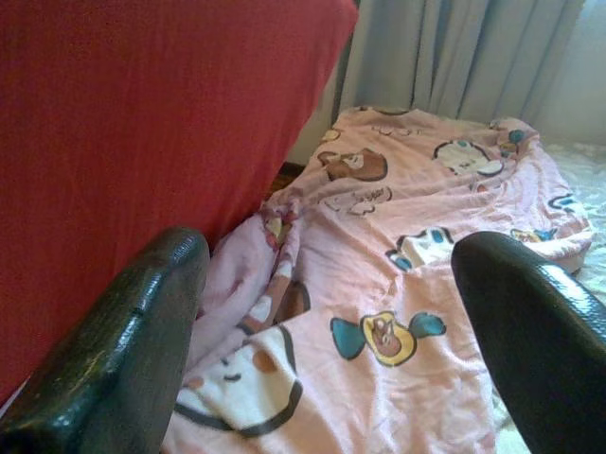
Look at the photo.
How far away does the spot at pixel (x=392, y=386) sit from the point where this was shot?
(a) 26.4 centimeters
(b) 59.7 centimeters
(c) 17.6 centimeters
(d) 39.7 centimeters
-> d
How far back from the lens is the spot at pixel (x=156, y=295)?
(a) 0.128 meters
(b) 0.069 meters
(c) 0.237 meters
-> b
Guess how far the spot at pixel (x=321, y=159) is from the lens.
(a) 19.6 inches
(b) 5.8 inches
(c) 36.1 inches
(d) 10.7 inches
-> c
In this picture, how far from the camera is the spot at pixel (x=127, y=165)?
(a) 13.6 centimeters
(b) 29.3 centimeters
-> b
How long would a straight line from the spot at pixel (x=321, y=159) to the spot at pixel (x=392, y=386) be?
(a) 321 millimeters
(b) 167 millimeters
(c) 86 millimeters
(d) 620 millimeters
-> d
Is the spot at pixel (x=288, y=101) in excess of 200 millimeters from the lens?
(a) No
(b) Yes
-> b
